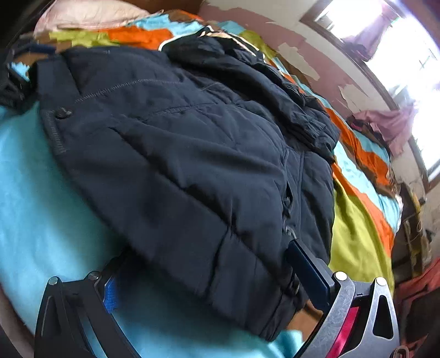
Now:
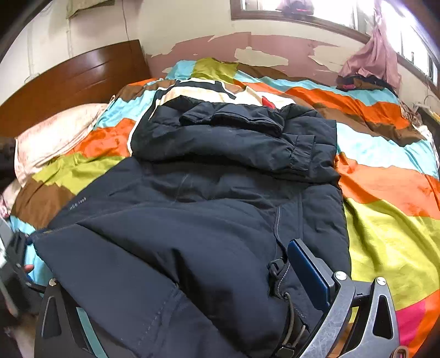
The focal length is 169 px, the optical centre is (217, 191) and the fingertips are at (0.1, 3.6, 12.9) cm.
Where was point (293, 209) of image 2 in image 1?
[297, 158]
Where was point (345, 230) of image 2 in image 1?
[333, 196]
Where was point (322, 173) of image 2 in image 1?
[324, 149]
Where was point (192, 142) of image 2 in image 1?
[237, 67]
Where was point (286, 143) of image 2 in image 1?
[305, 114]
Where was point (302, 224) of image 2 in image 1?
[302, 172]
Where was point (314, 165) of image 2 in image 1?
[319, 141]
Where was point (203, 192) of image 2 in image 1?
[233, 99]
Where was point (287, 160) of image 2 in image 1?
[303, 123]
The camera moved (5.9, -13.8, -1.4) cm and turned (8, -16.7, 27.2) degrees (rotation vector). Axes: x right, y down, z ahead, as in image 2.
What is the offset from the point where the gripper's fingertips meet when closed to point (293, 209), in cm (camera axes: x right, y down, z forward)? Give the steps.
Same point in image 1: (297, 158)
Lens distortion: too large to triangulate
Depth by eye ≈ 25.9 cm
Right of the camera ≈ 12.7 cm
Down from the camera ≈ 3.0 cm
Offset = (right, down, depth) - fingertips = (12.7, 3.0, 25.9) - (0.1, 3.6, 12.9) = (12.6, -0.6, 13.0) cm
Would the fingertips close on that exact spot? no
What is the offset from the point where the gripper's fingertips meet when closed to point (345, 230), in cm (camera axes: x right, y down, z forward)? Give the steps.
Same point in image 1: (333, 196)
Lens distortion: too large to triangulate
Depth by eye ≈ 20.4 cm
Right of the camera ≈ 20.2 cm
Down from the camera ≈ 6.0 cm
Offset = (right, down, depth) - fingertips = (20.2, 6.0, 20.4) - (0.1, 3.6, 12.9) = (20.1, 2.4, 7.5) cm
Would the fingertips close on that exact spot? no
